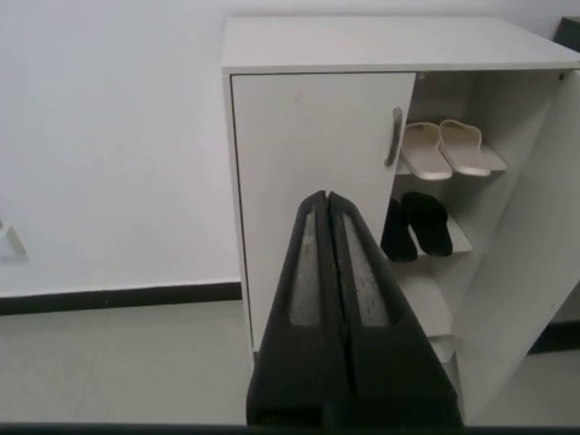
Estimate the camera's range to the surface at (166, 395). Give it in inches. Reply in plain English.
The z-distance from the camera to the surface at (166, 395) is 40.3 inches.
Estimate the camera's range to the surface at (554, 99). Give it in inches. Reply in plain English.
The z-distance from the camera to the surface at (554, 99) is 25.2 inches.
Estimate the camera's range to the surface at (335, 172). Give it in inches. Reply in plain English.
The z-distance from the camera to the surface at (335, 172) is 25.2 inches.
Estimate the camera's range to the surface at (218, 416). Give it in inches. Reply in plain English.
The z-distance from the camera to the surface at (218, 416) is 38.7 inches.
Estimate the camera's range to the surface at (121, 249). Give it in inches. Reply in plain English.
The z-distance from the camera to the surface at (121, 249) is 42.5 inches.
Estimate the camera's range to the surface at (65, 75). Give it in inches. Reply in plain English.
The z-distance from the camera to the surface at (65, 75) is 31.0 inches.
